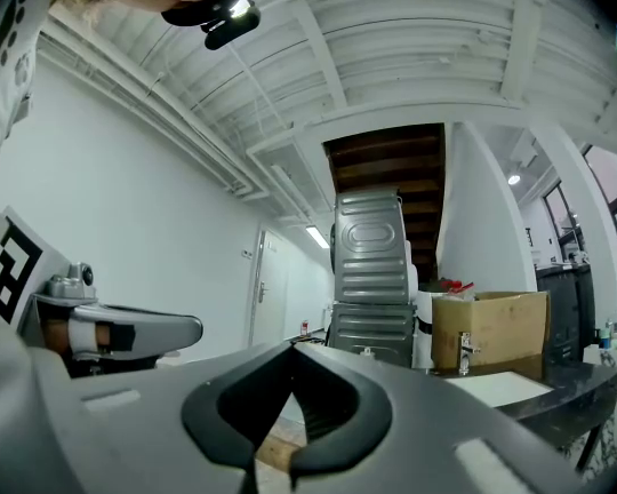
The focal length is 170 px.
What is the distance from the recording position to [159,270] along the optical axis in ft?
3.982

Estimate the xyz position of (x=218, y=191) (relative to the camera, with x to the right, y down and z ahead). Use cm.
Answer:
(-110.6, -70.8, 194.9)

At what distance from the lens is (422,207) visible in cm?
184.6

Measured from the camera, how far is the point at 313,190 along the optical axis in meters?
2.588

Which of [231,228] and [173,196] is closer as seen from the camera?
[173,196]

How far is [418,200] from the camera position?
1.877 m

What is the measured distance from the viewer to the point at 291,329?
330.7cm

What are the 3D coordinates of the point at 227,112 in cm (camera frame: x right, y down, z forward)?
(-77.6, -136.7, 139.3)

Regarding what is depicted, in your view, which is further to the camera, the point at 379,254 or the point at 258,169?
the point at 258,169

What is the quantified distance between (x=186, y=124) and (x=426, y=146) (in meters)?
2.320

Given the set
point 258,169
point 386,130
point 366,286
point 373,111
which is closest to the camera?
point 366,286

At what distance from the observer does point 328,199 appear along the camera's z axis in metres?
2.482

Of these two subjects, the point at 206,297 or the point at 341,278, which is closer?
the point at 341,278

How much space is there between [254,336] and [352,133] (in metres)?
2.752

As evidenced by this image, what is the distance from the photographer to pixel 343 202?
1274 millimetres

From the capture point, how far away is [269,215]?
2909mm

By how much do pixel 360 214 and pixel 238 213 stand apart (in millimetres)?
1710

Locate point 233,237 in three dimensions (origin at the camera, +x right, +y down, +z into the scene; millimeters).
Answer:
(-979, -137, 2138)

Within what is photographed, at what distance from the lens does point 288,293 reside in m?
3.300

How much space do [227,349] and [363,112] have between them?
2.865 meters

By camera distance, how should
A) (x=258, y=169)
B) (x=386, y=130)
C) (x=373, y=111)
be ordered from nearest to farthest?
(x=373, y=111)
(x=386, y=130)
(x=258, y=169)

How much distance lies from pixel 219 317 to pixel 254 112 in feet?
7.429

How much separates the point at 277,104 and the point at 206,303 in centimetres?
216.2
